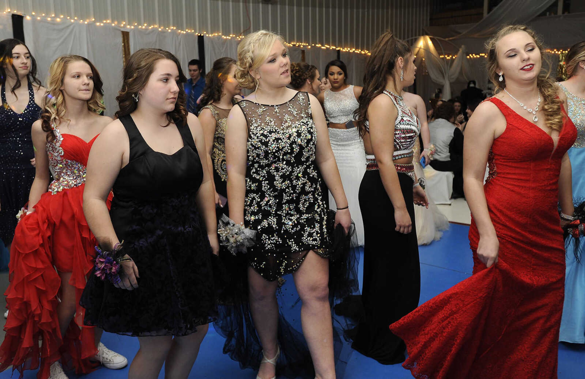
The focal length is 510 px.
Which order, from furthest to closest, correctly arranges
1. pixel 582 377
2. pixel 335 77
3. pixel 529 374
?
pixel 335 77
pixel 582 377
pixel 529 374

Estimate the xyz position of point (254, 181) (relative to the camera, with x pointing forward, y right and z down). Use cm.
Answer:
(227, -17, -4)

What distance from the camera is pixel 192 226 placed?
2004 mm

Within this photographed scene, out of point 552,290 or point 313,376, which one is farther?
point 313,376

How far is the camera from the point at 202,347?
9.83ft

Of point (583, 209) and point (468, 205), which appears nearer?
point (468, 205)

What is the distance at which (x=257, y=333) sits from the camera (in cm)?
258

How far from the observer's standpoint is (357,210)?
505 centimetres

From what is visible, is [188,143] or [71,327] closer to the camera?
[188,143]

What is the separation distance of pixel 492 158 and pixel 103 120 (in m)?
1.95

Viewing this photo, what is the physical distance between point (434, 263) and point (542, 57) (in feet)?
8.75

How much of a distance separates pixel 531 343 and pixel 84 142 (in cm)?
222

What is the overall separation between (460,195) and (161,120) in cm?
644

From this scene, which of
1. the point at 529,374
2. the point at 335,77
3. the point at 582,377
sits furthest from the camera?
the point at 335,77

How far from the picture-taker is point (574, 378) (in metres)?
2.51

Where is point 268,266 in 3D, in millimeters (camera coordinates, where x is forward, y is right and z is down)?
(2309, -109, 347)

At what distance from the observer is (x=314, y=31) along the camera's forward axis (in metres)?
10.8

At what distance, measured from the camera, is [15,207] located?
13.0 feet

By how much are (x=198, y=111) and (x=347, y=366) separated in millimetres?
2349

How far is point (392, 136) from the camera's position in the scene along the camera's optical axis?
99.3 inches

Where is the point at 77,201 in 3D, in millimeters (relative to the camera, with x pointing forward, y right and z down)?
(2561, -1073, 58)

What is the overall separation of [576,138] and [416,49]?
10.4 m

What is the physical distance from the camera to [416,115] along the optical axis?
4832 millimetres
